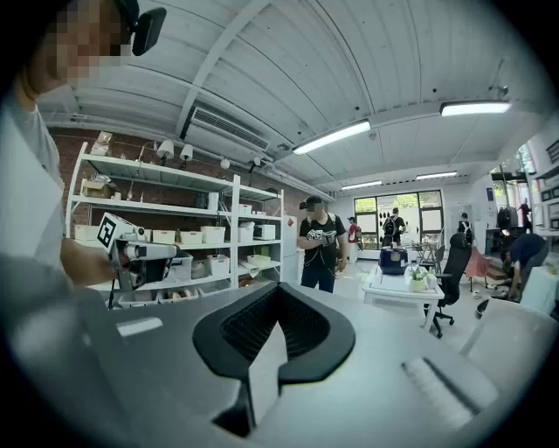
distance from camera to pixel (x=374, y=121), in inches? ~55 in
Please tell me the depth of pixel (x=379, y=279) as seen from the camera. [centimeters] ~95 cm
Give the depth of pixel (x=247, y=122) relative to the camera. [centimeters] ~185 cm
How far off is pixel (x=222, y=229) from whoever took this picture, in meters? ~1.67 m
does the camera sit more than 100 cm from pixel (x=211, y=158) yes
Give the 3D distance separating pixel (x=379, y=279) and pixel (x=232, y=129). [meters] ~2.54 m
